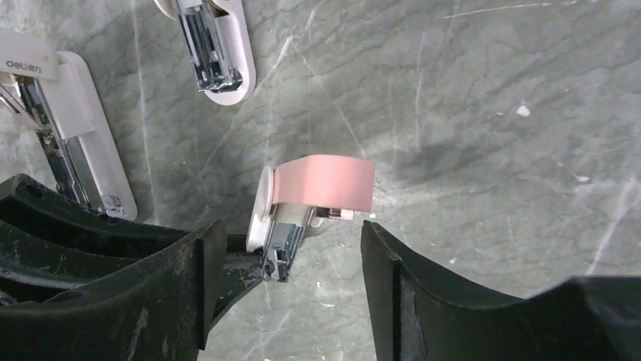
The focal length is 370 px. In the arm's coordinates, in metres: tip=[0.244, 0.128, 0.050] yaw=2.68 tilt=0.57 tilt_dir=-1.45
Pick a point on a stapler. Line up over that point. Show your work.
Stapler: pixel (37, 77)
Spot straight below the gripper: (313, 204)
Offset right in the image ≈ -0.136 m
Offset up in the image ≈ 0.053 m
Image right, in the arm's axes = (cos(yaw), sin(yaw)) = (cos(2.68), sin(2.68)) = (-0.895, 0.445)
Image up, in the arm's axes = (-sin(yaw), cos(yaw)) = (-0.445, -0.895)
Move = offset right · image right + offset up · image up = -0.136 · (-0.895, 0.445) + 0.053 · (-0.445, -0.895) = (0.098, -0.108) m
Goal = tip + move = (0.244, 0.128) + (0.098, -0.108) = (0.342, 0.020) m
Distance to move = √(0.098² + (-0.108)²) = 0.146 m
Lined up already (within 0.02 m)? 0.146 ≥ 0.02, so no
